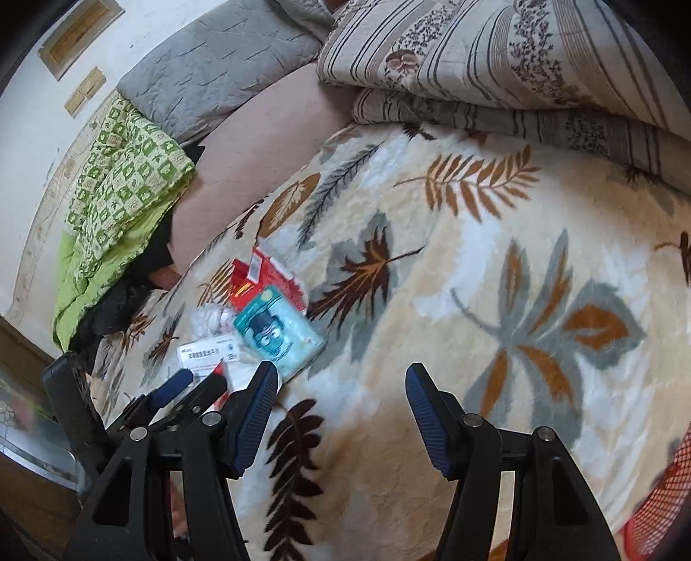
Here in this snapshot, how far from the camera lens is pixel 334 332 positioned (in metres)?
0.231

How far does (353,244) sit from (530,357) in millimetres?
207

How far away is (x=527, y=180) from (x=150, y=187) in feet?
2.185

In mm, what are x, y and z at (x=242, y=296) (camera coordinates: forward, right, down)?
(270, -105, -2)

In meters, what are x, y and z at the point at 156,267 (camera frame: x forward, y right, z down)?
(0.545, -0.463, -0.078)

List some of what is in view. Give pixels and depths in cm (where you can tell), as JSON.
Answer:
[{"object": "folded striped quilt", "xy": [497, 65]}, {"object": "grey pillow", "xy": [216, 69]}, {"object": "teal packet", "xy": [277, 332], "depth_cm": 22.1}, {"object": "red mesh basket", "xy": [661, 505]}, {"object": "green patterned cloth", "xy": [125, 186], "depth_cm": 42.4}]

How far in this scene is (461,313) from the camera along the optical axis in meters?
0.176

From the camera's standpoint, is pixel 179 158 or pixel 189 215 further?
pixel 189 215

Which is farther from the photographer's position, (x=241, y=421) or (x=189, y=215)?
(x=189, y=215)

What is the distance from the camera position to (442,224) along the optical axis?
0.748ft

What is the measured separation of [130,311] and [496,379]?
717 mm

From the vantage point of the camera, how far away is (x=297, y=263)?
312 mm

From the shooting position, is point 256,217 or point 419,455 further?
point 256,217

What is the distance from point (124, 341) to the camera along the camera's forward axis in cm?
49.2

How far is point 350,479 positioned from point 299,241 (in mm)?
278

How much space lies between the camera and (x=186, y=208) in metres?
0.509

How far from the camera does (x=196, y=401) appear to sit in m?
0.168

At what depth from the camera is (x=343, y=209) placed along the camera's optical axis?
1.074ft
